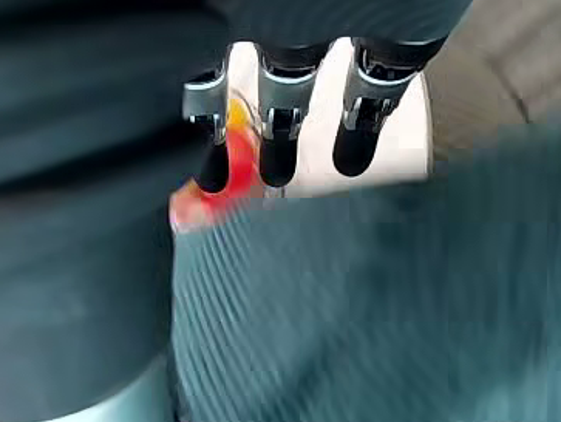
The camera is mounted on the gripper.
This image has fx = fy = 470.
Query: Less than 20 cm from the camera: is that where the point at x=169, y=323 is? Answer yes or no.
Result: yes
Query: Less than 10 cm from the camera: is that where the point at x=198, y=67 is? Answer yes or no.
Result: yes
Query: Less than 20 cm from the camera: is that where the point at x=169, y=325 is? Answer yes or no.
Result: yes
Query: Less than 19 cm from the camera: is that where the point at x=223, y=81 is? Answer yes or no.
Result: yes
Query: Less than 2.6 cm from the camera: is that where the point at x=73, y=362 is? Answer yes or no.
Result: no
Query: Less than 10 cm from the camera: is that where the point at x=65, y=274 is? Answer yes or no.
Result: yes
